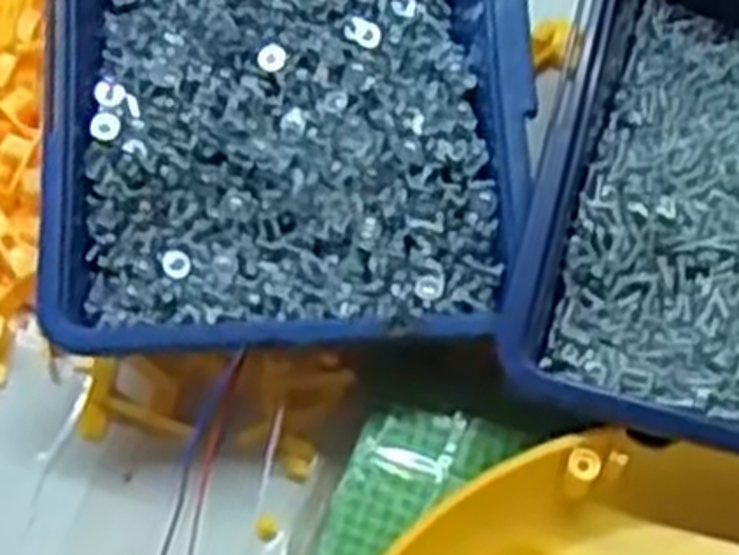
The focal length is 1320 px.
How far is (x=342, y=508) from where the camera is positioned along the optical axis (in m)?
0.322

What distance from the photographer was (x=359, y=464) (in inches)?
12.81

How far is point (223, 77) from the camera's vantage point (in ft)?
1.161

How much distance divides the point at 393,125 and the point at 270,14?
53mm

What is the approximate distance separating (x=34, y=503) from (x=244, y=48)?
0.441 feet

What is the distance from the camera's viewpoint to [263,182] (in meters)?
0.341

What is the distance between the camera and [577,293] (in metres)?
0.319

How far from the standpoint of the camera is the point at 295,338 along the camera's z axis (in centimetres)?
31.1

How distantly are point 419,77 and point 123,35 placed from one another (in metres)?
0.081

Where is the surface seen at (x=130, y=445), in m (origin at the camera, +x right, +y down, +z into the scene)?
(-0.063, 0.044, 0.345)

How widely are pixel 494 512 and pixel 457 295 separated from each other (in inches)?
2.14

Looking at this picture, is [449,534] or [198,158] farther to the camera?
[198,158]

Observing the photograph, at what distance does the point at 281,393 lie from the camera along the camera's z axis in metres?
0.345

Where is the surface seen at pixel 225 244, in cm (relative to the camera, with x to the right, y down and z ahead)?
(-3.7, -0.9, 33.8)

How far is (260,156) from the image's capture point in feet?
1.126

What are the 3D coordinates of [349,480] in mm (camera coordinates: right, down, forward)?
(-5, 50, 324)

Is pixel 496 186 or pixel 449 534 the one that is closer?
pixel 449 534

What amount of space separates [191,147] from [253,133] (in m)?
0.017

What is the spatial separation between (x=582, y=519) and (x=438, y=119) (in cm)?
10.7

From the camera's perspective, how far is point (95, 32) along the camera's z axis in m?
0.351
